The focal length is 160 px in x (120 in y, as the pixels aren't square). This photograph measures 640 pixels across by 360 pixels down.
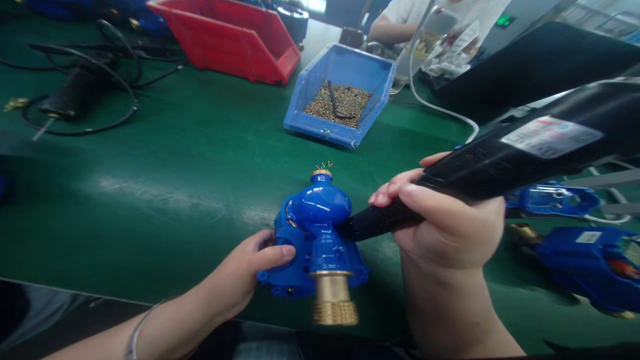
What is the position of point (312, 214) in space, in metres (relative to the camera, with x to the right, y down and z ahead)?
(0.000, 0.052, 0.180)

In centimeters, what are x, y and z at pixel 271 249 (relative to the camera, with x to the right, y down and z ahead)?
(-3.8, 8.4, 14.4)

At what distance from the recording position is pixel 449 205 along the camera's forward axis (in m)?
0.088

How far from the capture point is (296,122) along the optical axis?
0.308 meters

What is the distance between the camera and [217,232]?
236mm

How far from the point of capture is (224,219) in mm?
245

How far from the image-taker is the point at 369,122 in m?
0.295

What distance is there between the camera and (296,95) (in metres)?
0.282

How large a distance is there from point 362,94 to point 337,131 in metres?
0.210

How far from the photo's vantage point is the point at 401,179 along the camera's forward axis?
0.409 ft

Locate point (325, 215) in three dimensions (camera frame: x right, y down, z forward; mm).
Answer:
(14, 52, 179)

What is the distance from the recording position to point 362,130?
0.302 metres

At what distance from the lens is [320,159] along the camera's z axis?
33.1cm

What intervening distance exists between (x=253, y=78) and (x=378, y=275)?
1.950ft

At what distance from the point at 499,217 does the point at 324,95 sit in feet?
1.429

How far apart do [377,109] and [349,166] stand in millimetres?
143
